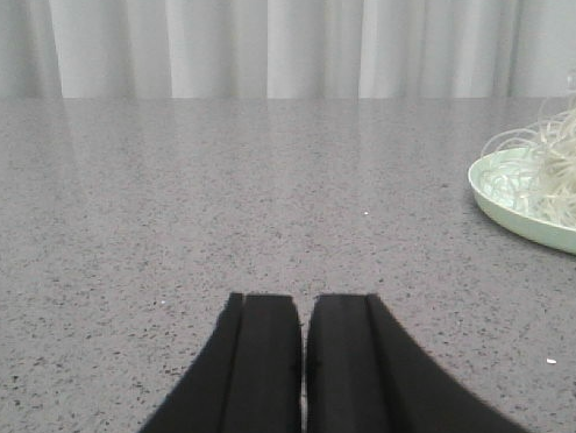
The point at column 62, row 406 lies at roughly 0.24 meters from the camera.
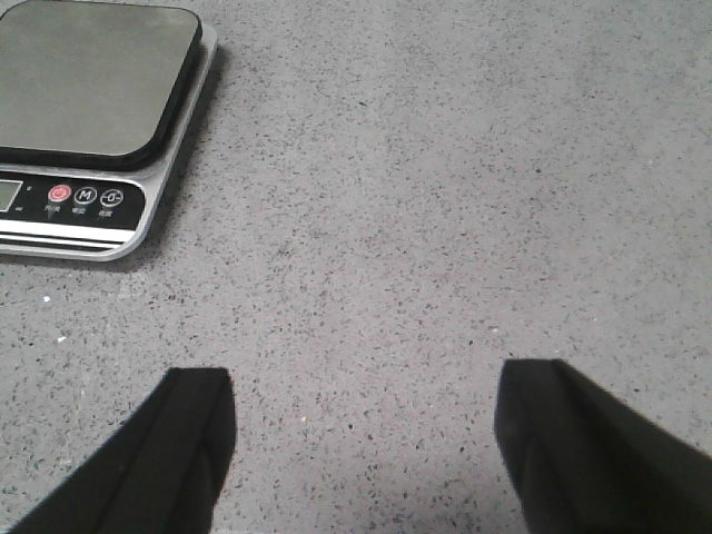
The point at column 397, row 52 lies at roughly 0.42 meters from the camera.
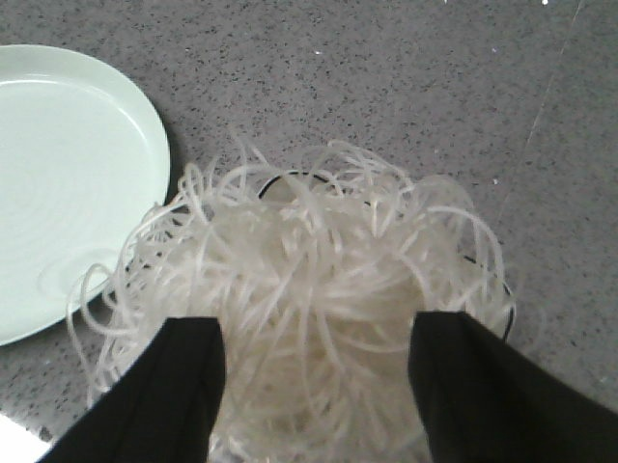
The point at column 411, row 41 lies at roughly 0.35 meters from the camera.
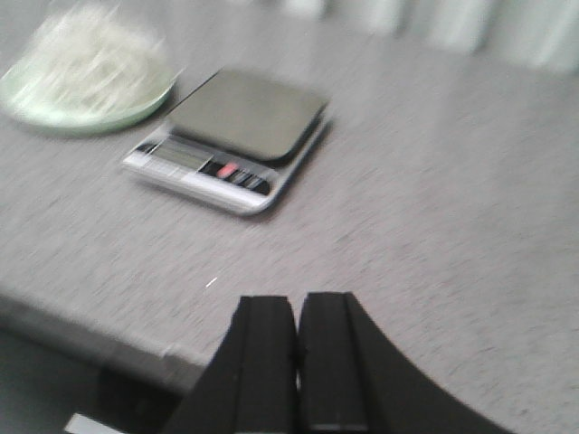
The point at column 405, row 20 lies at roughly 0.76 meters from the camera.
